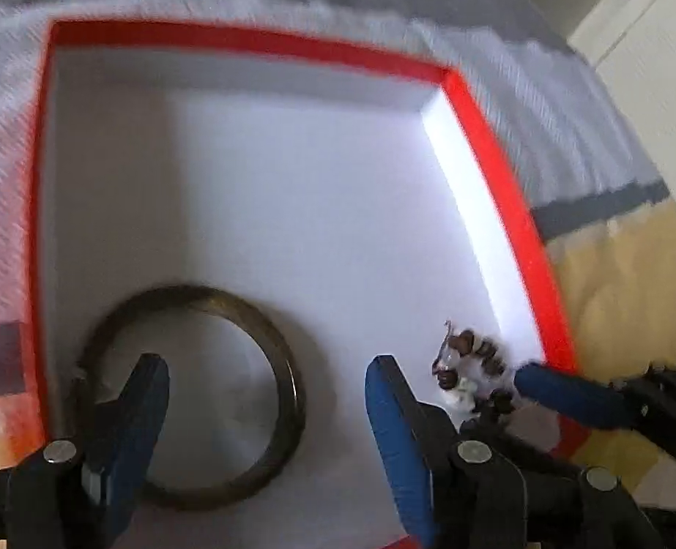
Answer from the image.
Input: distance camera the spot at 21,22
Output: Approx. 165 millimeters
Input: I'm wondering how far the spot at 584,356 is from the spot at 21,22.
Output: Approx. 366 millimeters
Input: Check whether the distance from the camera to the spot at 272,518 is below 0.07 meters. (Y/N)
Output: N
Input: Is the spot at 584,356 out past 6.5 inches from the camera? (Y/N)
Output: Y
